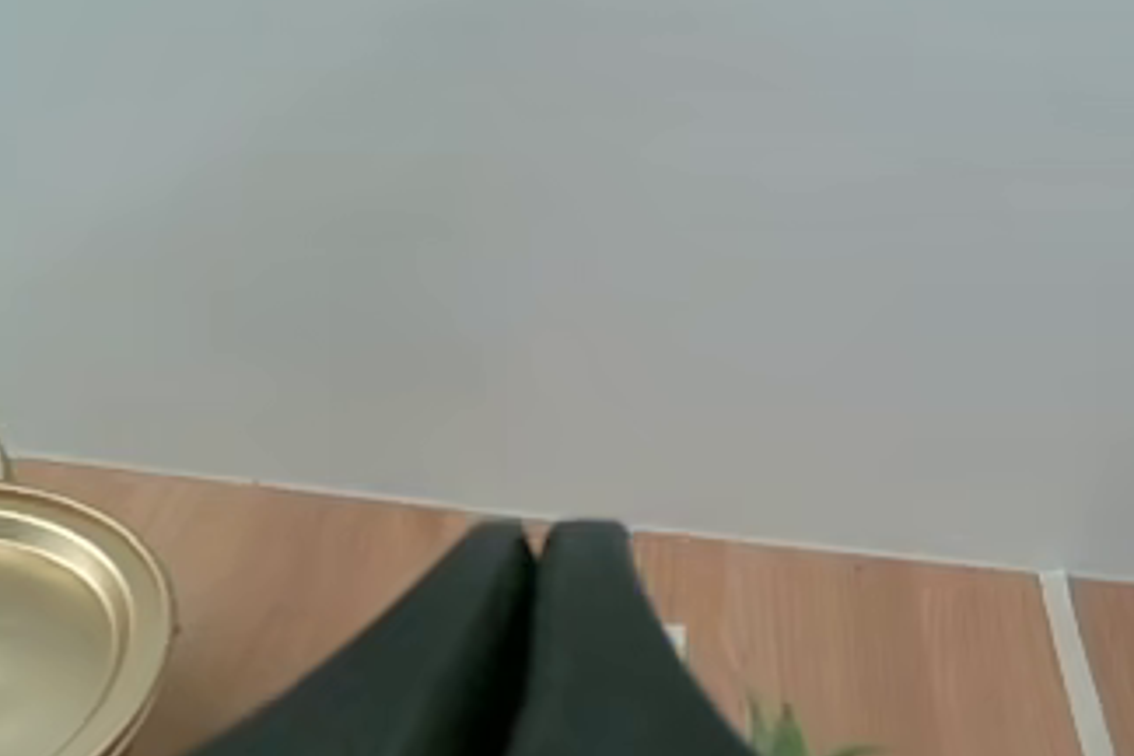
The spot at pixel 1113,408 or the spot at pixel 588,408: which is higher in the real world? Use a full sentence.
The one that's higher is the spot at pixel 1113,408.
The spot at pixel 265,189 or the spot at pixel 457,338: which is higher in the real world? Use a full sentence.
Of the spot at pixel 265,189 and the spot at pixel 457,338, the spot at pixel 265,189 is higher.
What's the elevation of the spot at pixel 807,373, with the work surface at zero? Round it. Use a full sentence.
The spot at pixel 807,373 is 3 inches above the work surface.
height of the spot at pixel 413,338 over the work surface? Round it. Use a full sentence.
Relative to the work surface, the height of the spot at pixel 413,338 is 3 inches.
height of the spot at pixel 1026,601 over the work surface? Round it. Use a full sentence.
Measured up from the work surface, the spot at pixel 1026,601 is at 0 inches.
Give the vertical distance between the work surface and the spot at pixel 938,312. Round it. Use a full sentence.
Relative to the work surface, the height of the spot at pixel 938,312 is 5 inches.
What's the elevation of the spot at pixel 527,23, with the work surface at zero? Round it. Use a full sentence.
Relative to the work surface, the height of the spot at pixel 527,23 is 9 inches.
